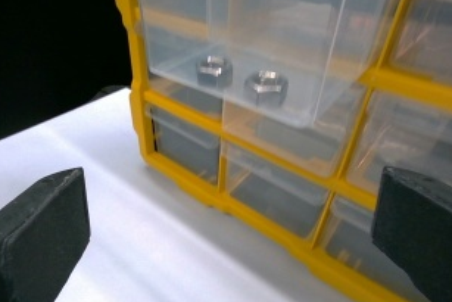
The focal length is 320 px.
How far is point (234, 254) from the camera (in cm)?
34.6
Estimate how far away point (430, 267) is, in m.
0.08
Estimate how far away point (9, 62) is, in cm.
126.6
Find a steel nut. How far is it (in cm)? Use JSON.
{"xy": [265, 83], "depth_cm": 15.9}
